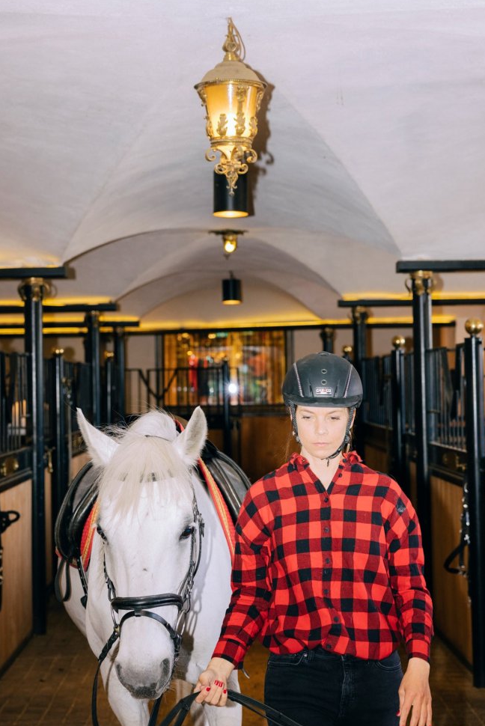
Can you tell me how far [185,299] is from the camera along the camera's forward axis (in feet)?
50.1

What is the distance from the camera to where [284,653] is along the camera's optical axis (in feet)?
6.45

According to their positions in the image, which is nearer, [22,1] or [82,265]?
[22,1]

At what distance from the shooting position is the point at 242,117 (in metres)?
3.75

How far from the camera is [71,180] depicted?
532 centimetres

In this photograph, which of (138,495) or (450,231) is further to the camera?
(450,231)

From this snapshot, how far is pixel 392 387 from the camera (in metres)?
7.15

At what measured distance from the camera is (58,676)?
15.9 feet

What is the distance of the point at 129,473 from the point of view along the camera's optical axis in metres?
2.20

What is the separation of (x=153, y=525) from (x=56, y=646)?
3.74m

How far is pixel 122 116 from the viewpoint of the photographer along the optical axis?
4.65m

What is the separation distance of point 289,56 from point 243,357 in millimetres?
11550

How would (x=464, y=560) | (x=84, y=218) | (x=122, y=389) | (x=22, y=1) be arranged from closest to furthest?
(x=22, y=1)
(x=464, y=560)
(x=84, y=218)
(x=122, y=389)

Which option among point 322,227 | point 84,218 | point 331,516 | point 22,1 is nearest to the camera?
point 331,516

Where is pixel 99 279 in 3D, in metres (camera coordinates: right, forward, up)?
(-1.58, 9.77, 0.93)

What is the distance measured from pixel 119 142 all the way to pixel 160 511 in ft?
10.6

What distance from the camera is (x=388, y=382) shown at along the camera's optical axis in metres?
8.51

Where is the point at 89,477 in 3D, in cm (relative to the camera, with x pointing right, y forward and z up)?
(-61, 351, -46)

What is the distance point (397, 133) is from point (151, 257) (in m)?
4.77

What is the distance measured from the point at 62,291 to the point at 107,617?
7.75 m

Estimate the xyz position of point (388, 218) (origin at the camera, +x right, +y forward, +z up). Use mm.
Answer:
(990, 5975, 980)

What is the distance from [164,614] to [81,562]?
98cm

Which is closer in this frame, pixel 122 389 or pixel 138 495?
pixel 138 495
